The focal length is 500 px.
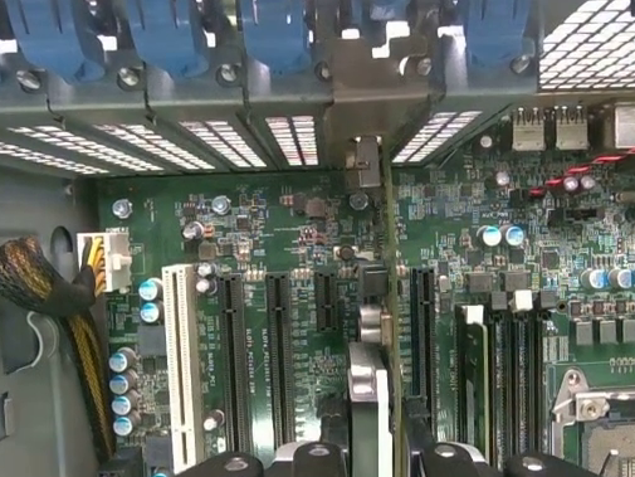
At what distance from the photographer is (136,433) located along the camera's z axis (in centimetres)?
21.4

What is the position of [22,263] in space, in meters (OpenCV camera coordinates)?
(-0.086, 0.007, 0.149)

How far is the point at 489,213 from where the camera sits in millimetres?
212

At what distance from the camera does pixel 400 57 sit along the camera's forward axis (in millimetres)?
104

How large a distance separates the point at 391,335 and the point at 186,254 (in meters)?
0.10

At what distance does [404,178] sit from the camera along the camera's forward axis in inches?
8.39

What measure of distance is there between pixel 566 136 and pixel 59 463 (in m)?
0.23

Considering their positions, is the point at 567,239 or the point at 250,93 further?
the point at 567,239

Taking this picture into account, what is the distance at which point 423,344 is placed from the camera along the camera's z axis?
20.9 centimetres

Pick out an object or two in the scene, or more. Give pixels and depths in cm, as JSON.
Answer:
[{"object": "gpu", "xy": [370, 436], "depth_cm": 14.1}, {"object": "motherboard", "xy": [600, 267], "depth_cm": 21.1}]

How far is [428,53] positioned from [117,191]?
15.6 centimetres

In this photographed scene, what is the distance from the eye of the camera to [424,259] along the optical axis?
8.37 inches

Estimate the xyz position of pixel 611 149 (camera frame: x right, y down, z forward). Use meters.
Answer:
(0.114, -0.035, 0.187)

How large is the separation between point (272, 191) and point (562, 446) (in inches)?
6.73

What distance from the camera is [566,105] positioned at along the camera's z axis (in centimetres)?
18.9

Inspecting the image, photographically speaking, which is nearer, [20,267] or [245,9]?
[245,9]

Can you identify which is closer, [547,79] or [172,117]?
[172,117]

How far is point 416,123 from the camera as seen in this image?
130 mm
